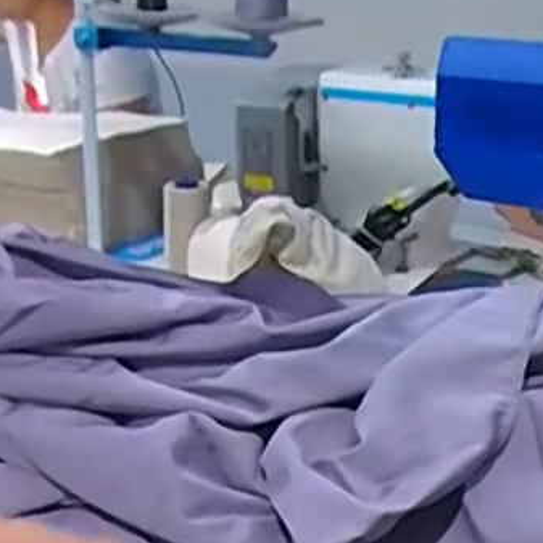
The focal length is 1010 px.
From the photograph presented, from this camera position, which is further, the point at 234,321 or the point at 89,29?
the point at 89,29

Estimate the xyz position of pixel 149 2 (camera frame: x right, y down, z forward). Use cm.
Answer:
(-13.6, -29.9, 112.2)

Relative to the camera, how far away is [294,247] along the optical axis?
3.534 ft

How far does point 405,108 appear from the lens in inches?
49.88

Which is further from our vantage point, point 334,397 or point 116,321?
point 116,321

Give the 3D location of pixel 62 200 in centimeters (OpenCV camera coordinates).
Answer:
(-28.1, -9.5, 134.6)

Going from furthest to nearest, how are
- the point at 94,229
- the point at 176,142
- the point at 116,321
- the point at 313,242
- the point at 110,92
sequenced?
1. the point at 110,92
2. the point at 176,142
3. the point at 94,229
4. the point at 313,242
5. the point at 116,321

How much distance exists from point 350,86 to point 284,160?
0.409ft

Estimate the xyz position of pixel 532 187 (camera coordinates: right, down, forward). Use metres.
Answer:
(0.261, -0.084, 1.010)

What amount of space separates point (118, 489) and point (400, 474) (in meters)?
0.14

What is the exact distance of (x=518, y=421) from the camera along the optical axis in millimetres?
490

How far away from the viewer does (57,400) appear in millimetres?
536

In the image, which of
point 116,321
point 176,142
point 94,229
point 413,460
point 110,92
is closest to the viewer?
point 413,460

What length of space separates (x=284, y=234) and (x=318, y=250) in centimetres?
5.0

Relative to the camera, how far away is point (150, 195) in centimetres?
147.9

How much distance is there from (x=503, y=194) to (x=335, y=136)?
29.0cm

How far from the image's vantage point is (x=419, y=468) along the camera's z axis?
0.46m

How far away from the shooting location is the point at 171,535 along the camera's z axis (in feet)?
1.56

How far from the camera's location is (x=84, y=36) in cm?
115.9

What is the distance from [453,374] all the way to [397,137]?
81.3cm

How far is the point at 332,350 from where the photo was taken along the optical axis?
1.691 ft

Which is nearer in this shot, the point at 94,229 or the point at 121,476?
the point at 121,476

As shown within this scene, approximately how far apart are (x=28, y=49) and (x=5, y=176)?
119.5cm
